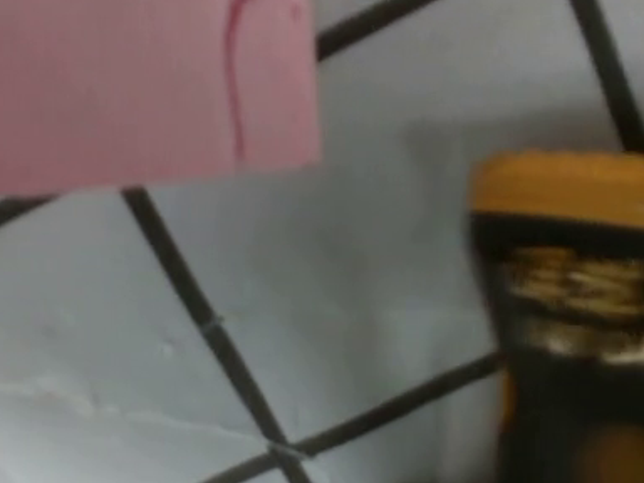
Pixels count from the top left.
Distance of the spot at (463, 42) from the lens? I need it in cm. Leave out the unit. 11.3
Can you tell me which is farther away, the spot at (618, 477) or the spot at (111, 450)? spot at (111, 450)
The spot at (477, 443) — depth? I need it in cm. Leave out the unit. 12.5
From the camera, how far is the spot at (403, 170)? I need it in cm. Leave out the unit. 11.6
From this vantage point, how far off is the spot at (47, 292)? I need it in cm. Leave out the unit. 12.0
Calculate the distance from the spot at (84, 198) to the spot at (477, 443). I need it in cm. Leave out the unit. 5.6
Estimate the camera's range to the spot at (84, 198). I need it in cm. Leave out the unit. 11.7
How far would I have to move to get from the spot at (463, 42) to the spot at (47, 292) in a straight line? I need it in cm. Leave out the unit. 5.6
